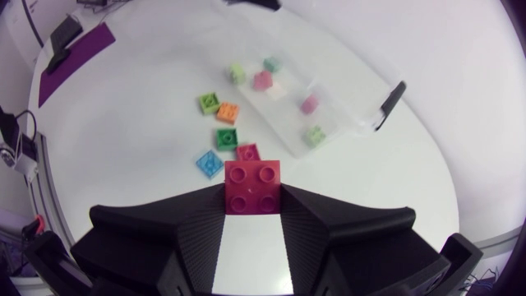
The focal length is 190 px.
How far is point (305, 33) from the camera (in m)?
0.315
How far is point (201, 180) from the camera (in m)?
0.278
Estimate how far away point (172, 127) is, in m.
0.309
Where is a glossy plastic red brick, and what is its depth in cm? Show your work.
Location: (253, 187)
Endpoints: (252, 160), (252, 215)
Apparent size = 215 − 160 = 55 px
Actual size ≈ 3.0 cm
Distance from the camera = focal length × actual size / apparent size = 190 × 3.0 / 55 = 10.4 cm
